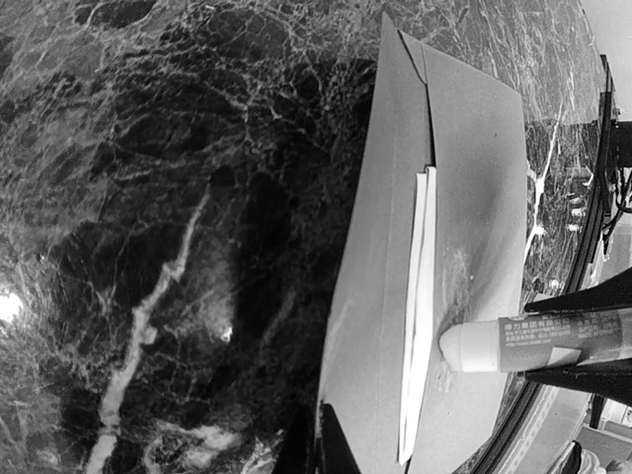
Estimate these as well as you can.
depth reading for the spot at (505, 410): 189 mm
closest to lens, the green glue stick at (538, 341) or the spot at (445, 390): the green glue stick at (538, 341)
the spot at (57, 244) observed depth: 61 mm
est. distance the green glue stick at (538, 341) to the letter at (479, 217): 59 mm
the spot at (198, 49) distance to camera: 72 mm
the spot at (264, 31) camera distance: 80 mm
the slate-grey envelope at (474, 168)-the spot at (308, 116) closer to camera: the spot at (308, 116)
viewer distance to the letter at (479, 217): 136 mm
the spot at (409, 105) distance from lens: 107 mm
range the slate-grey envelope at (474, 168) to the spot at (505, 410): 175 mm
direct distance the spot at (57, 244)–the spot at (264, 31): 75 mm
